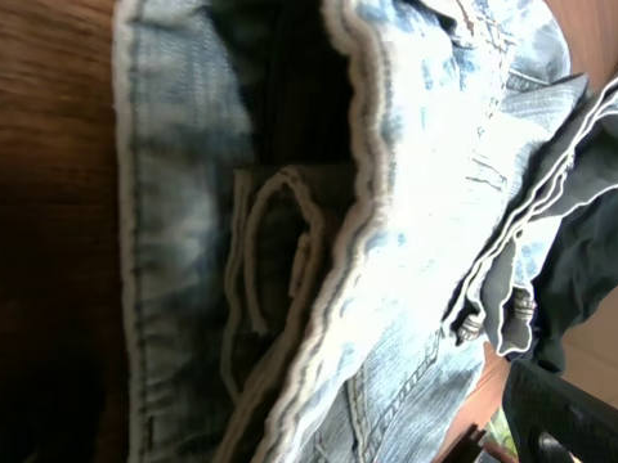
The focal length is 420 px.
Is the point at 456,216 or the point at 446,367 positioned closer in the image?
the point at 456,216

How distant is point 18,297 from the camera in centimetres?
8.0

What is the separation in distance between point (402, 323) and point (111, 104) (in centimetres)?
15.7

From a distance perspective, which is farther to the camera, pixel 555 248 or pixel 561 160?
pixel 555 248

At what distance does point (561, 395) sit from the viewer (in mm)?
75

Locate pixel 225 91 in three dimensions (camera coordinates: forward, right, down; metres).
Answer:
(0.096, -0.019, -0.032)

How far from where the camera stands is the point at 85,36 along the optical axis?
73 millimetres

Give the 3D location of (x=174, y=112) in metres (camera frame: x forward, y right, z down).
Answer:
(0.088, -0.028, -0.025)

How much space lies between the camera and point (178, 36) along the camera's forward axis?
84 mm

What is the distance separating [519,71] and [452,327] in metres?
0.147

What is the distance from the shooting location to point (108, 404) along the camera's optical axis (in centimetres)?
10.4

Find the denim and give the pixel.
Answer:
[434,167]

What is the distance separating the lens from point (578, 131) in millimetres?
216

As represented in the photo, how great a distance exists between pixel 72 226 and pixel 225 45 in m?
0.050

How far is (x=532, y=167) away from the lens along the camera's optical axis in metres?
0.226

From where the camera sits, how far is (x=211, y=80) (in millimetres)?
92

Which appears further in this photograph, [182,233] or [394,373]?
[394,373]
